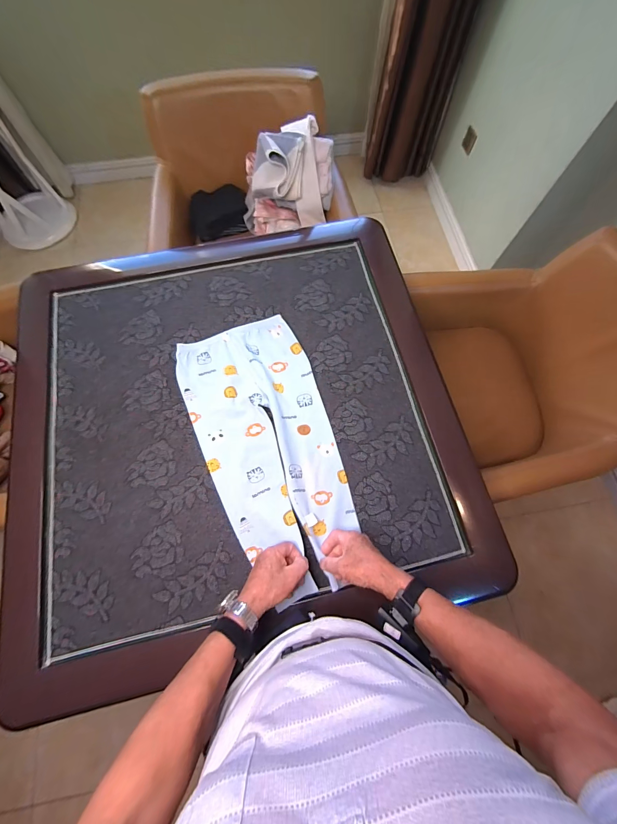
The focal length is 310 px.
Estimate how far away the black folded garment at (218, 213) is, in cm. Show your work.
Edge pixels: (189, 210), (247, 210)
True size ≈ 22.4 cm
Apparent size = 247 − 189 = 58 px
Depth = focal length × true size / apparent size = 310 × 22.4 / 58 = 119.7 cm
